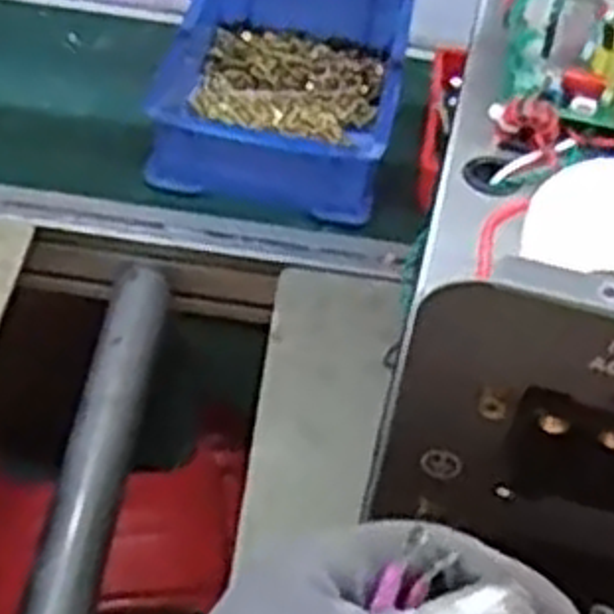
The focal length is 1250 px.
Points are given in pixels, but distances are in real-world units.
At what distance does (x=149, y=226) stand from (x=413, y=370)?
710 mm

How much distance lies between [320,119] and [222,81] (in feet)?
0.35

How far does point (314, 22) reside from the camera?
1257 mm

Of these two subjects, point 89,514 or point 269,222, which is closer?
point 89,514

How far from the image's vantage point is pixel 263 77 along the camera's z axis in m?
1.21

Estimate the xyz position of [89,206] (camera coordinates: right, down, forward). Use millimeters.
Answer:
(-189, -88, 1078)

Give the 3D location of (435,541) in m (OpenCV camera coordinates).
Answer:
(0.036, 0.067, 0.363)

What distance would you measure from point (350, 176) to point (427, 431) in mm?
643

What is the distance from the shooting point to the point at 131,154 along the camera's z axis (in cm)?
117.1

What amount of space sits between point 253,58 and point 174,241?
254mm

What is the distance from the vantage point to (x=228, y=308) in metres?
1.04

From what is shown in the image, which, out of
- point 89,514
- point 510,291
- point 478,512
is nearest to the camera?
point 510,291

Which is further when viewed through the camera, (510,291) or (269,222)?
(269,222)

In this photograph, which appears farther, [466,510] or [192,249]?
[192,249]

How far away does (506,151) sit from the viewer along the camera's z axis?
639 mm

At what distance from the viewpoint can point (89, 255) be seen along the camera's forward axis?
1.07 metres

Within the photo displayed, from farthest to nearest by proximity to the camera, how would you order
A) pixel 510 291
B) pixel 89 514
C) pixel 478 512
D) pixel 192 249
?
pixel 192 249, pixel 89 514, pixel 478 512, pixel 510 291

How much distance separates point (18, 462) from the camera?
132.7 centimetres

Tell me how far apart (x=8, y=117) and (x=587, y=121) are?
68.2cm

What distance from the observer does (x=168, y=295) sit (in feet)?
3.42

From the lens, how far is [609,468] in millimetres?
396

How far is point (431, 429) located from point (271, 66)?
0.86 m

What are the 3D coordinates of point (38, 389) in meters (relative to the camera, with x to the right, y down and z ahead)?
(-0.283, 0.087, 1.313)
